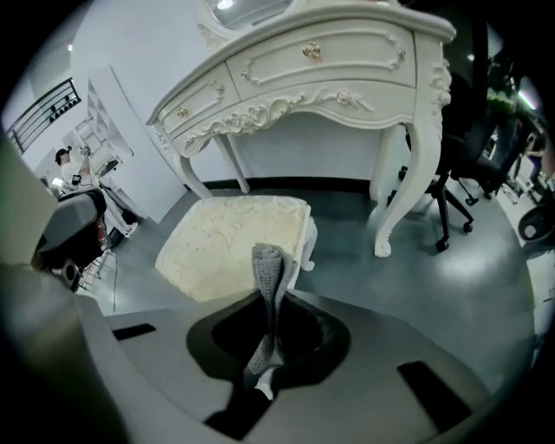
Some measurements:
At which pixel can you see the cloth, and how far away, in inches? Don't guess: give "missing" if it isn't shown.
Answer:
(268, 286), 3.8 inches
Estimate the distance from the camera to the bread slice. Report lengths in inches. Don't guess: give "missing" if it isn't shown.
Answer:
missing
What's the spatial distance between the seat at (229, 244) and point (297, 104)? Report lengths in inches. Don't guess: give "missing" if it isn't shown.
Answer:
I get 12.9 inches.
